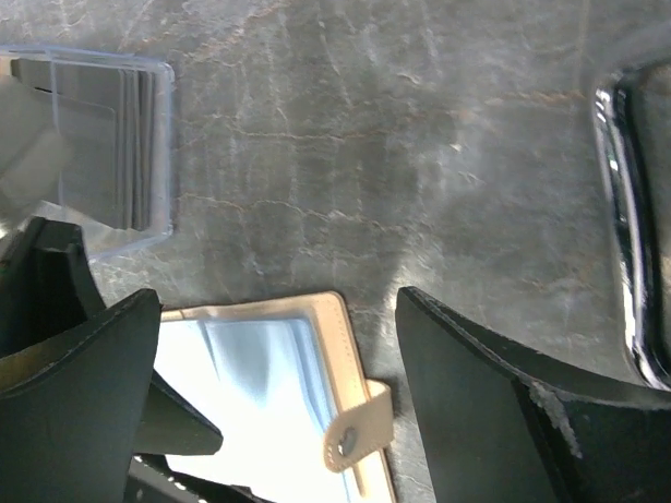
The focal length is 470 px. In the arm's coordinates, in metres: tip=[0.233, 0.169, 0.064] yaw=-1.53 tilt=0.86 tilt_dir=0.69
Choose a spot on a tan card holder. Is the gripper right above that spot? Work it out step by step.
Tan card holder: at (359, 432)
Where the gripper would land: (356, 258)
Gap right in the image ≈ 0.018 m
Gap up in the image ≈ -0.058 m
Image right, in the arm's axes = (cos(yaw), sin(yaw)) = (cos(-1.53), sin(-1.53)) = (0.041, -0.999)
Image up, in the arm's axes = (-sin(yaw), cos(yaw)) = (0.999, 0.041)
Move = gap right × image right + gap up × image up = 0.018 × (0.041, -0.999) + (-0.058) × (0.999, 0.041) = (-0.057, -0.020) m
Goal = tip + move = (0.233, 0.169) + (-0.057, -0.020) = (0.176, 0.149) m
Distance to move = √((-0.057)² + (-0.020)²) = 0.060 m
Lined up (within 0.02 m)? 0.060 ≥ 0.02, so no
